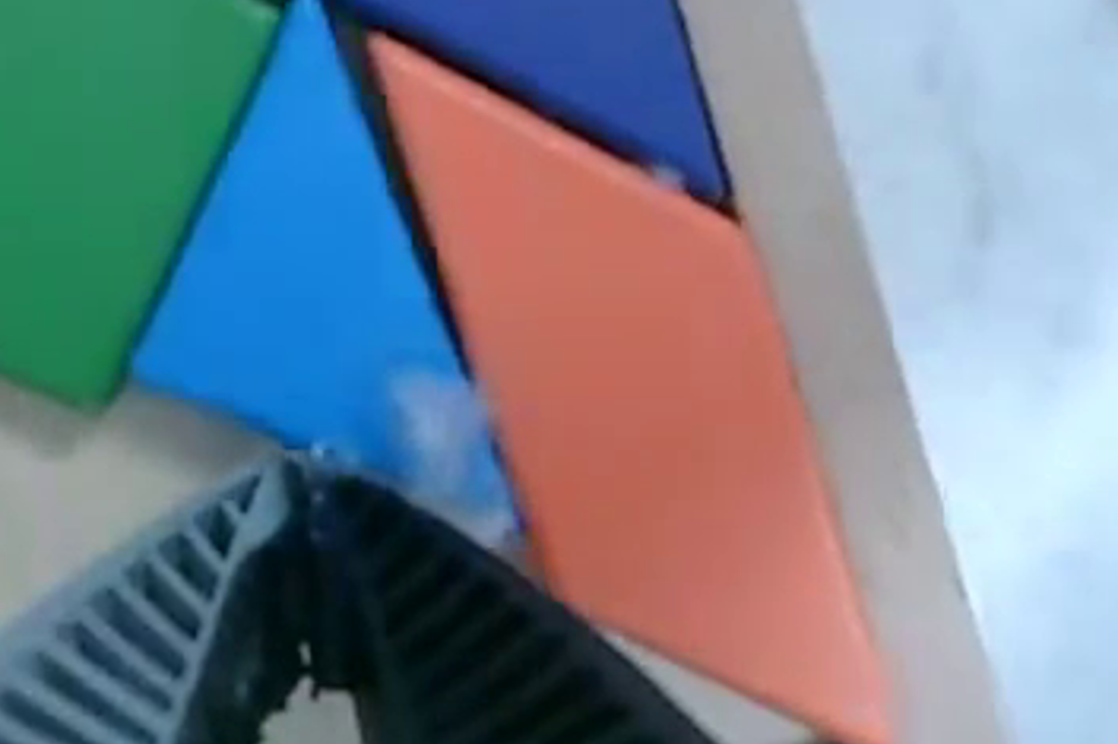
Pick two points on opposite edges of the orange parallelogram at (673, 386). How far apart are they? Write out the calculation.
Physical size: about 2.3 cm
Endpoints: (501, 443), (787, 349)
Apparent size = sqrt((787 - 501)^2 + (443 - 349)^2) = 301 px
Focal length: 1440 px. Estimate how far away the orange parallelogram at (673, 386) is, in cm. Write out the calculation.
Depth = focal length * physical size / apparent size = 1440 * 2.3 / 301 = 11.0 cm
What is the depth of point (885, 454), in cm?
11.4
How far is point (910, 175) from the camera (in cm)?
11.5
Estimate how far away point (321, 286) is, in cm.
10.9
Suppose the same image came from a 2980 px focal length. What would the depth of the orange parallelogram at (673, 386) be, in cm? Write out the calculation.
Depth = focal length * physical size / apparent size = 2980 * 2.3 / 301 = 22.8 cm
